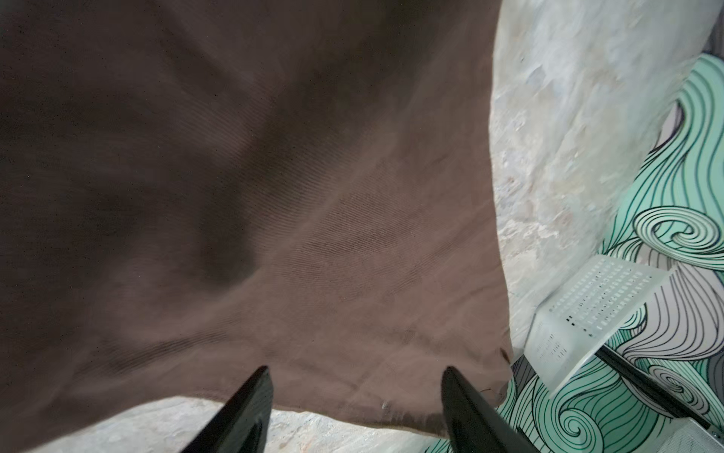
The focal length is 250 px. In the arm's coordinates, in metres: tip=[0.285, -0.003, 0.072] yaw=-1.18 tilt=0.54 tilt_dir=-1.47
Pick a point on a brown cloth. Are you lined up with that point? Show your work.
Brown cloth: at (247, 210)
Going straight down, the gripper lands at: (298, 274)
Error right in the picture: about -0.017 m
Error up in the picture: about 0.043 m
Picture right, in the arm's axes = (cos(yaw), sin(yaw)) = (cos(-1.18), sin(-1.18)) = (0.381, -0.925)
Picture up, in the arm's axes = (-sin(yaw), cos(yaw)) = (0.925, 0.381)
Move = error right * picture right + error up * picture up = -0.017 * (0.381, -0.925) + 0.043 * (0.925, 0.381) = (0.033, 0.032) m
Goal = tip + move = (0.285, -0.003) + (0.033, 0.032) = (0.318, 0.029) m
Distance to move = sqrt(0.033^2 + 0.032^2) = 0.046 m
Lined up (within 0.02 m)? 0.046 >= 0.02, so no
